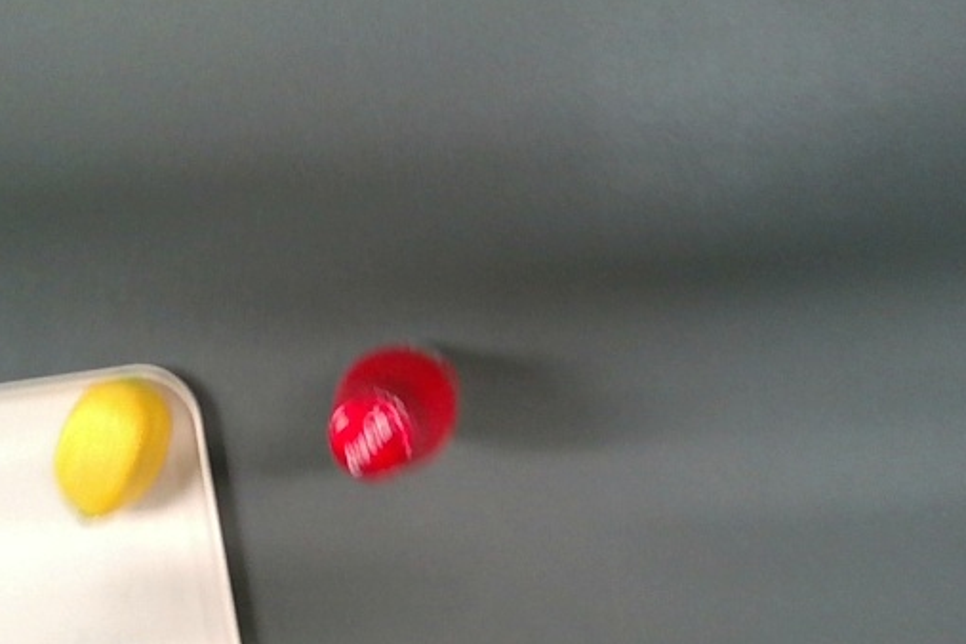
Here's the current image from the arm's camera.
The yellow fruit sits thirty-seven centimetres from the camera.
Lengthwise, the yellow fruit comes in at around eight centimetres.
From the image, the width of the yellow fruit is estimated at five centimetres.
